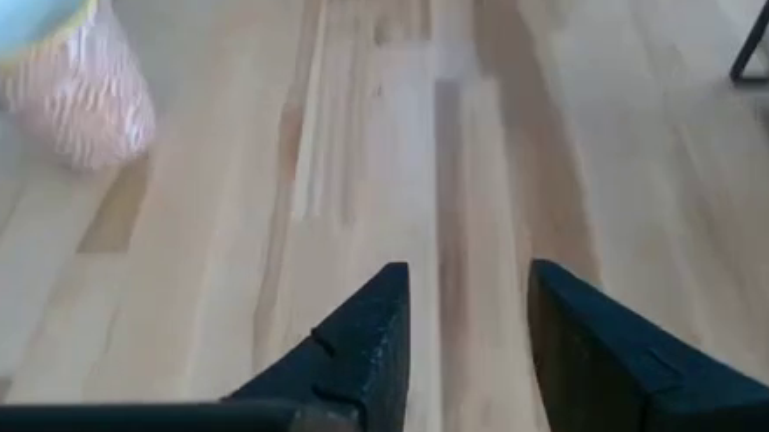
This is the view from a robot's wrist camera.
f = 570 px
Operator: The gripper must shift which way to line up with the white patterned mug, left or right?
Robot: Left.
Operator: in my own camera frame should I move up or down so I'm pointing straight at the white patterned mug
Robot: Up.
Operator: Moving forward 20 inches along where it's aimed, does the hand stay short of the white patterned mug?
Robot: No.
